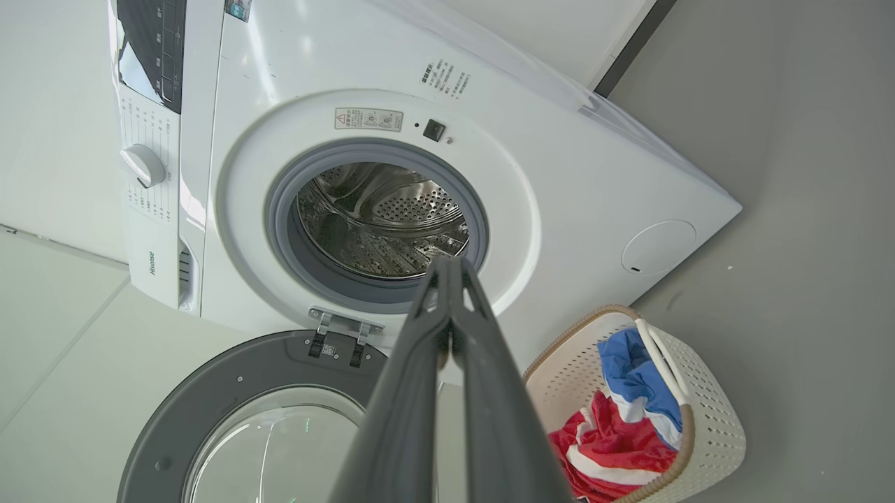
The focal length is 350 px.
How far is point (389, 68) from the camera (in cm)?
36.2
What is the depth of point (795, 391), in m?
0.391
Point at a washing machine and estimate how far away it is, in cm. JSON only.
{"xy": [355, 144], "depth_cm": 43.6}
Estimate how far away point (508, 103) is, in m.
0.385
